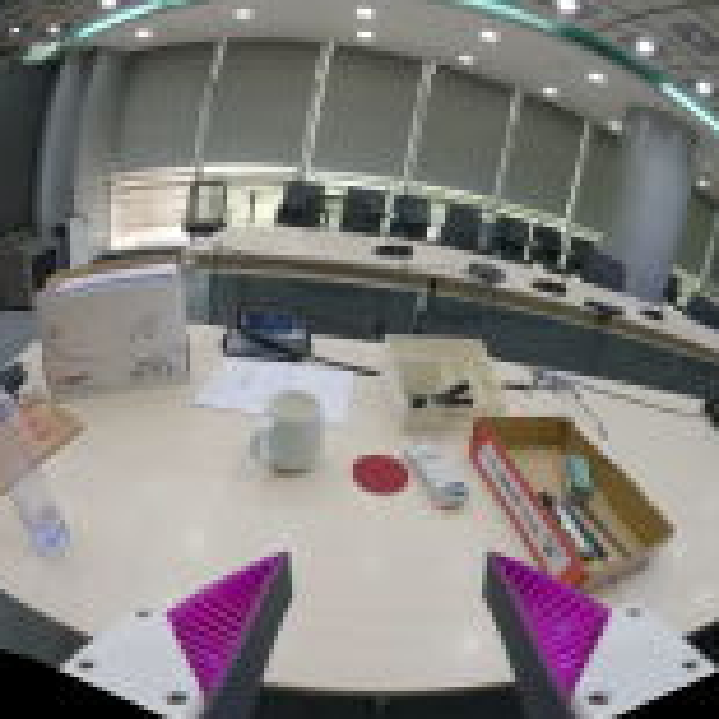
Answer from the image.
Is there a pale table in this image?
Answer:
yes
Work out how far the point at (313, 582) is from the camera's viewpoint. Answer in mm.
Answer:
roughly 423 millimetres
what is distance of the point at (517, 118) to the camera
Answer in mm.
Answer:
roughly 4799 millimetres
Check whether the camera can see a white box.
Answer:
yes
